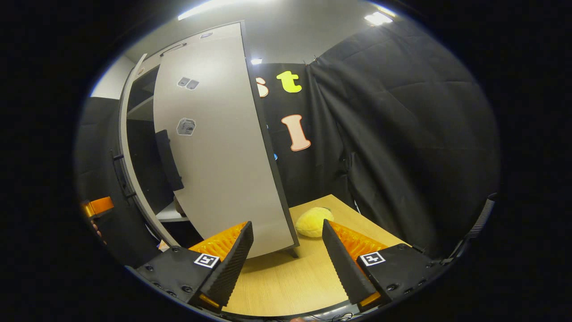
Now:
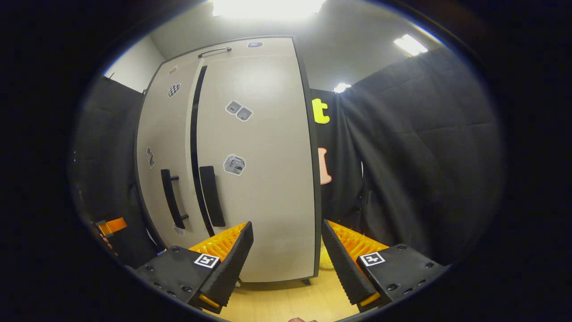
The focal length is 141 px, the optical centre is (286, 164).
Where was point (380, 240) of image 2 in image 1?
[371, 205]
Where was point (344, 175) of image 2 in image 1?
[323, 138]
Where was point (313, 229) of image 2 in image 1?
[273, 181]
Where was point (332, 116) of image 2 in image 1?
[304, 84]
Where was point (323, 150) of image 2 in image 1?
[298, 117]
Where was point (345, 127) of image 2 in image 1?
[318, 93]
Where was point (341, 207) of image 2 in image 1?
[326, 171]
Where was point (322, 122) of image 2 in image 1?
[294, 91]
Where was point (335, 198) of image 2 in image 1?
[318, 162]
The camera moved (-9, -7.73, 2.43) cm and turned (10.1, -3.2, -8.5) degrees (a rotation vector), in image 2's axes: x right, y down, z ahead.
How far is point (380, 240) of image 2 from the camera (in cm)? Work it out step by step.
Same point in image 1: (371, 205)
Lens distortion: too large to triangulate
Depth by eye ~ 70.8 cm
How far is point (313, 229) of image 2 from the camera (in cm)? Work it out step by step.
Same point in image 1: (273, 181)
Lens distortion: too large to triangulate
Depth by eye ~ 30.9 cm
